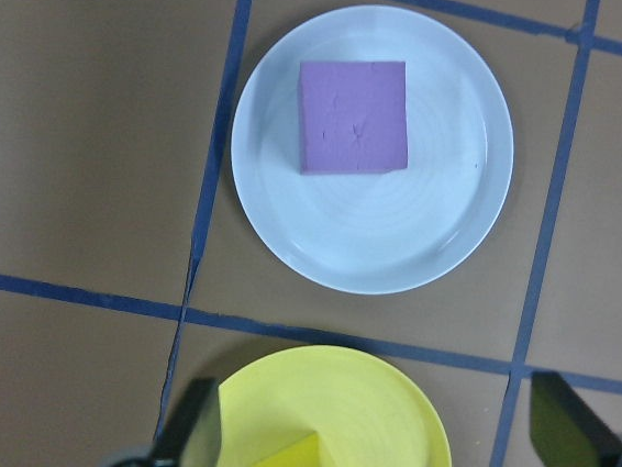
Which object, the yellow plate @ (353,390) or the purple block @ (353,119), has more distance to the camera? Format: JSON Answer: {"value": "yellow plate"}
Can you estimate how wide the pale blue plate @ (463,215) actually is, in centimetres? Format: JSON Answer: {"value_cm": 19.2}
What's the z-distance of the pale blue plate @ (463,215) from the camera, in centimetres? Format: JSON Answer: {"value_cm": 35.8}
